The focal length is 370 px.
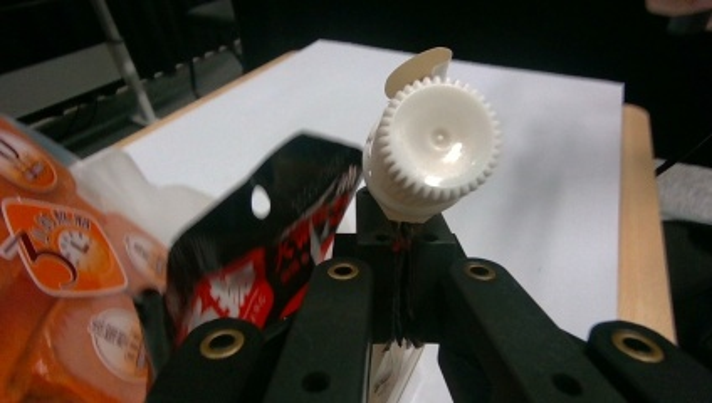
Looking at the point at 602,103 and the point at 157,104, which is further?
the point at 157,104

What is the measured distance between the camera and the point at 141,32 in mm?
2008

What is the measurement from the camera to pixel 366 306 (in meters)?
0.064

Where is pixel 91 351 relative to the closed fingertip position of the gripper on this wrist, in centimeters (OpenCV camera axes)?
(-11.5, 5.2, 3.1)

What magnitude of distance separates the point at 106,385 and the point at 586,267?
301mm

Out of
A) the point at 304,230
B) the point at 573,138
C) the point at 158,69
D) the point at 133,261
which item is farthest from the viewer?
the point at 158,69

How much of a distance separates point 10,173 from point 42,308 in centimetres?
7.0

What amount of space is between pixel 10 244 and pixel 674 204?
1.630 metres

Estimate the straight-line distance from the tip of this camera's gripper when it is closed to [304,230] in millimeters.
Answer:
31

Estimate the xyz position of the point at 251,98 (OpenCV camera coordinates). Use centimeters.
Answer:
(-14.8, -14.6, 51.2)

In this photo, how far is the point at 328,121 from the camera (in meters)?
0.453

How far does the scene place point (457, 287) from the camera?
0.070 metres

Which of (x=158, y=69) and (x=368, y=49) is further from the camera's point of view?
(x=158, y=69)

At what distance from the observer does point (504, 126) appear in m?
0.433

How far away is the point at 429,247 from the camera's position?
8.1 centimetres

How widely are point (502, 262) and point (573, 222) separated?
85mm

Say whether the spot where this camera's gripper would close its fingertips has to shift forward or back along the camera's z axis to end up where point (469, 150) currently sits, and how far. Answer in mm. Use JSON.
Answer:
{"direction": "back", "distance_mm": 37}

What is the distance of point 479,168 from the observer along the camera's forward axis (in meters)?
0.075

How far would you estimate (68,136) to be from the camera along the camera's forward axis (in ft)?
5.578

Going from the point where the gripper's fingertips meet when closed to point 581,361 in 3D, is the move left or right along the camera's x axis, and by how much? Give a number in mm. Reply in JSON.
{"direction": "right", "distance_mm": 22}

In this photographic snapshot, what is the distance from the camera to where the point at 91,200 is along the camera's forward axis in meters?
0.209

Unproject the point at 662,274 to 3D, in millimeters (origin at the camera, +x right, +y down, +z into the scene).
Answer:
(245, 58, 290)

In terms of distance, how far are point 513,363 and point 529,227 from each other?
0.284 metres

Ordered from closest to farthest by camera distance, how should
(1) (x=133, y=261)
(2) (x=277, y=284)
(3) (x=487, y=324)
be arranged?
(3) (x=487, y=324) → (2) (x=277, y=284) → (1) (x=133, y=261)

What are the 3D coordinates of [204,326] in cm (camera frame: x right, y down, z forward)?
(-2.5, 2.1, 6.1)

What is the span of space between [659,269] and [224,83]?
219.6 cm

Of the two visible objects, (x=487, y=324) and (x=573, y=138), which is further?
(x=573, y=138)
